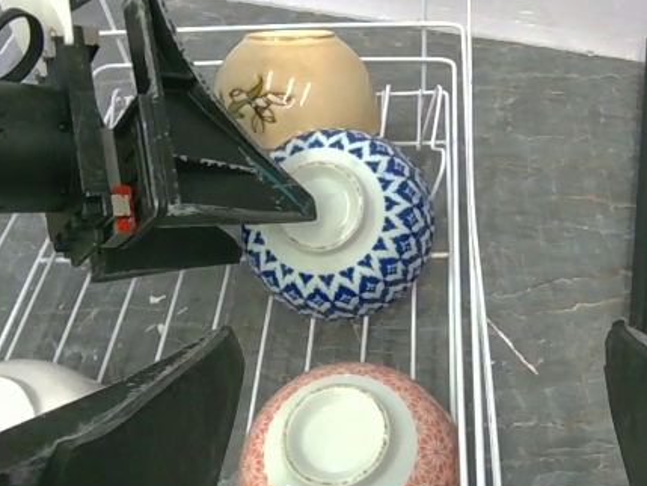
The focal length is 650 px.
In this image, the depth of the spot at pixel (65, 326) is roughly 18 inches.
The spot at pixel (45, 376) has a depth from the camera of 13 inches.
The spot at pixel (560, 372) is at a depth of 15 inches.
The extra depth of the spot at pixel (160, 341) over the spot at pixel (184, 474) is 12 inches.
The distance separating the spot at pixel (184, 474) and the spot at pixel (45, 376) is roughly 10 inches.
